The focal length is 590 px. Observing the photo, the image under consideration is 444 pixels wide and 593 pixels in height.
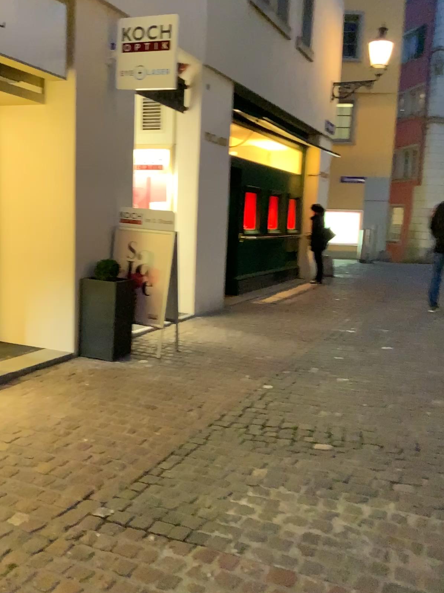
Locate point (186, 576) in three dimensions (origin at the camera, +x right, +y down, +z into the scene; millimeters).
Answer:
(-131, 1023, 2161)

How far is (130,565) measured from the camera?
87.8 inches

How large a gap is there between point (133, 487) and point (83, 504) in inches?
10.8

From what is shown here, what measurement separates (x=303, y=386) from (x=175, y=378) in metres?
1.00

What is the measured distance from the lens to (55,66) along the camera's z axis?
4641mm

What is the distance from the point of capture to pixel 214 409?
403 cm

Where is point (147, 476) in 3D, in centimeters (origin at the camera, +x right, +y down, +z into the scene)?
(-38, 92, 300)

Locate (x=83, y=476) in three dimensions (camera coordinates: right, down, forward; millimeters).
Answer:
(-702, 907, 2972)

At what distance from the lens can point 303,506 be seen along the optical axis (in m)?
2.69

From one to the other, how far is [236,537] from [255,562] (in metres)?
0.19

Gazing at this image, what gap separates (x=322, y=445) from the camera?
3.41 meters

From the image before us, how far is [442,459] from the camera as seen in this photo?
10.6 ft

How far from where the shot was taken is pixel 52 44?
4593mm

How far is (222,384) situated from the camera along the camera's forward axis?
4591 millimetres

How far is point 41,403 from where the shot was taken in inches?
155
